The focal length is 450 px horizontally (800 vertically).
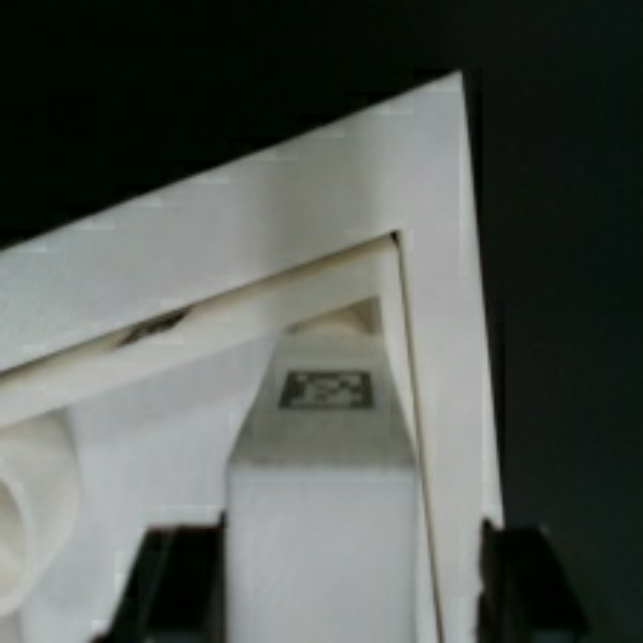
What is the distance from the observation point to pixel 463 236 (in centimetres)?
12.9

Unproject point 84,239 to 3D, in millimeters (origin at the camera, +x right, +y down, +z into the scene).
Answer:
(-74, -13, 139)

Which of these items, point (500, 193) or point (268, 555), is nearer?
point (268, 555)

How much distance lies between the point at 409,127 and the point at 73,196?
0.12 meters

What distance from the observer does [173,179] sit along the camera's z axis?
0.523ft

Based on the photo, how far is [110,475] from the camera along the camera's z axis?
173 millimetres

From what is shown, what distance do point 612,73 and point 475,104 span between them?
4.4 cm

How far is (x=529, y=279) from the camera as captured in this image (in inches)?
6.10

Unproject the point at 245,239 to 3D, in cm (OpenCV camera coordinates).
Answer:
(-2.4, -1.3, 13.5)

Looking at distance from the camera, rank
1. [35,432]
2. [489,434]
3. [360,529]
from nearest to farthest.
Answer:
[360,529]
[489,434]
[35,432]

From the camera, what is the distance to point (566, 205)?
5.98 inches

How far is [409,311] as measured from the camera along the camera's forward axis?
0.13m

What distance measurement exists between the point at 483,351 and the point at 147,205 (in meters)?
0.10

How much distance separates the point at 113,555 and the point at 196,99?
10.4 centimetres

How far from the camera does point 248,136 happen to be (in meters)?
0.16

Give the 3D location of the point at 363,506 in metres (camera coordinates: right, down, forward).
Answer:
(0.006, 0.016, 0.069)

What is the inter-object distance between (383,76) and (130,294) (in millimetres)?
90

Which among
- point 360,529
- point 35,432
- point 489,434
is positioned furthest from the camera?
point 35,432

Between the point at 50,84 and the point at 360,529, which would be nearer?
the point at 360,529

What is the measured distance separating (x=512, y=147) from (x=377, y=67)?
4.7 cm

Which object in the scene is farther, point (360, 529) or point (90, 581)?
point (90, 581)

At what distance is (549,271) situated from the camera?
154mm

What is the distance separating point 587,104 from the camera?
14.8 centimetres
